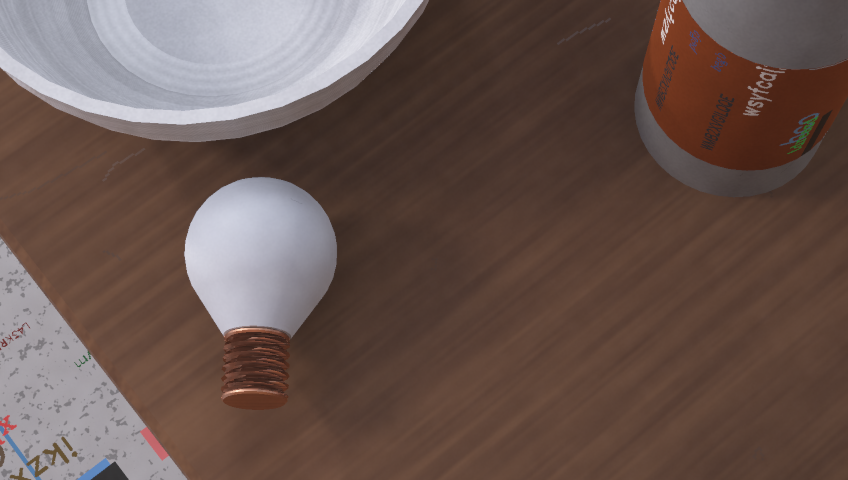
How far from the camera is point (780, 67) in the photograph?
289 millimetres

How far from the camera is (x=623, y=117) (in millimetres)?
354

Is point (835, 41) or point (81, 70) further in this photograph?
point (81, 70)

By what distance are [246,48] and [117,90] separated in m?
0.032

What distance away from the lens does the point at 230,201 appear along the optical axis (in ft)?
1.032

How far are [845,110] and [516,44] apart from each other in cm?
7.7

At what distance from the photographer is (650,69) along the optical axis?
1.083 ft

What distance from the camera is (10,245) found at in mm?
345

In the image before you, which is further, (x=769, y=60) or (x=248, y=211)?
(x=248, y=211)

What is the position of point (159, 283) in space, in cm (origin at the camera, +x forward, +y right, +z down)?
(34.0, -5.8, 1.0)

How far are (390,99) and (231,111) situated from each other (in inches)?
2.37

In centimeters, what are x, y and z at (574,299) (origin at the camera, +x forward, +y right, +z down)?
(33.8, 3.3, 1.3)

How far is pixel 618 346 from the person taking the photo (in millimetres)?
334

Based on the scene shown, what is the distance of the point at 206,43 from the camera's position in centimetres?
35.7

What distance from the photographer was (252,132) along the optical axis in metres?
0.320
